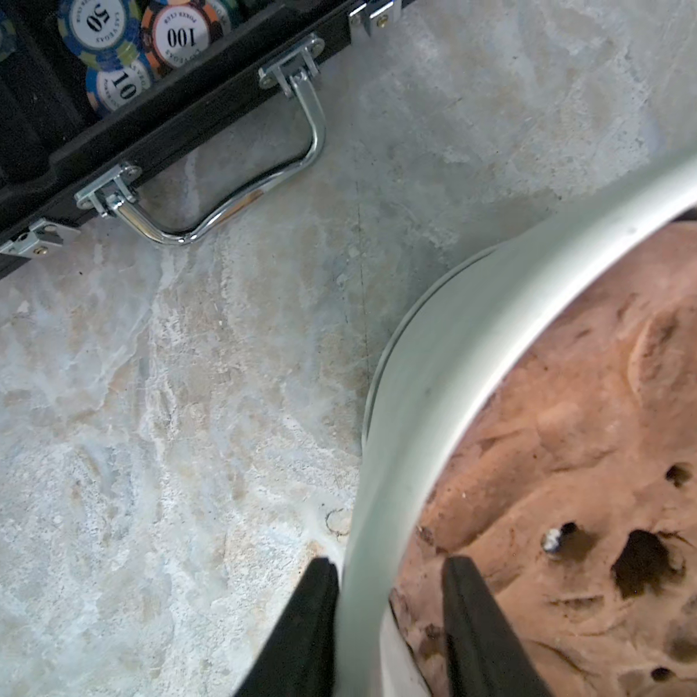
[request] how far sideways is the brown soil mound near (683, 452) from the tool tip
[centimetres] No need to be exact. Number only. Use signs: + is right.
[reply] +8
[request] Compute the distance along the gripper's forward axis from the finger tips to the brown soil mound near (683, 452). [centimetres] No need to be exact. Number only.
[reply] 3
